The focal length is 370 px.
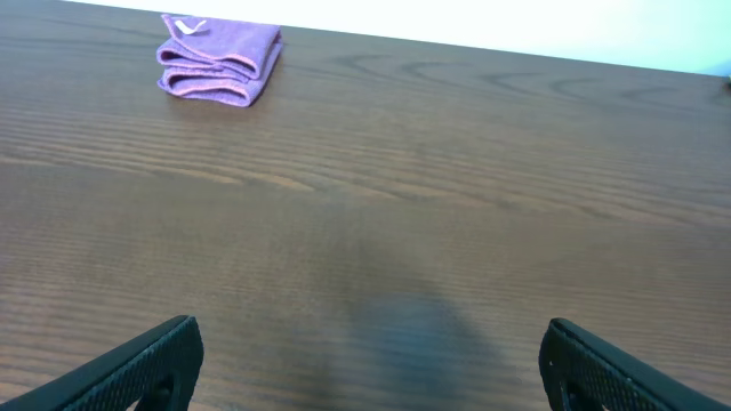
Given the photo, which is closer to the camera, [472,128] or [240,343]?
[240,343]

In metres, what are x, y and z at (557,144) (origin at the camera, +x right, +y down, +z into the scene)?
(0.209, -0.068, 0.407)

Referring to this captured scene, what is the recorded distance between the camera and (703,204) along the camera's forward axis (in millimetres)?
358

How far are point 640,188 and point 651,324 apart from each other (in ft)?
0.54

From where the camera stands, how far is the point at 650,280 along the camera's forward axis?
11.29 inches

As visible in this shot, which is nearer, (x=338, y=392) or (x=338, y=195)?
(x=338, y=392)

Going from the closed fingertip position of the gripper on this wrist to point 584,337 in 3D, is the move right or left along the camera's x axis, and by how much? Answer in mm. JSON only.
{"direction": "right", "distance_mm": 48}

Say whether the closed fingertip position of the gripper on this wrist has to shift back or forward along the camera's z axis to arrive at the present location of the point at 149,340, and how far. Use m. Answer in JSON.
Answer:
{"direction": "back", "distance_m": 0.019}

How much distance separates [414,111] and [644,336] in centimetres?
29.6

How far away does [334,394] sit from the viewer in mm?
208

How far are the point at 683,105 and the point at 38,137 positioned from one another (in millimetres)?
756

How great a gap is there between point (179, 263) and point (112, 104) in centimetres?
23.0

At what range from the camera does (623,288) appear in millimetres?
279

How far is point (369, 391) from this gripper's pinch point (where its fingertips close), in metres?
0.14

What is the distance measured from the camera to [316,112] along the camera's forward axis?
402 mm

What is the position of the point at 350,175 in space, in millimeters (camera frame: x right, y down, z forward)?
(-17, -28, 337)

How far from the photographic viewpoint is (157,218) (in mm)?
281

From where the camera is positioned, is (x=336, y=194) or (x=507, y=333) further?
(x=336, y=194)

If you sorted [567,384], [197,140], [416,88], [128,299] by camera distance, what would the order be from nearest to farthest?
1. [567,384]
2. [128,299]
3. [197,140]
4. [416,88]

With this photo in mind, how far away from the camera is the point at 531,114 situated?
0.45 m

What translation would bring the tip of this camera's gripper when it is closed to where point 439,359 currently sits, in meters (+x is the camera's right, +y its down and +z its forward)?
(0.044, 0.060, 0.132)

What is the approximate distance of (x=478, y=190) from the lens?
34.1 centimetres

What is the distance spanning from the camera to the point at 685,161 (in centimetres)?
40.8

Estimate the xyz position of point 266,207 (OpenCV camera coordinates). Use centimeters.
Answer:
(-8.3, 0.1, 30.0)

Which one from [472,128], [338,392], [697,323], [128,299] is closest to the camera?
[338,392]

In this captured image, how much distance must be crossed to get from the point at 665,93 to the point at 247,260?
23.94 inches

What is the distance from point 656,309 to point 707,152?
27.9cm
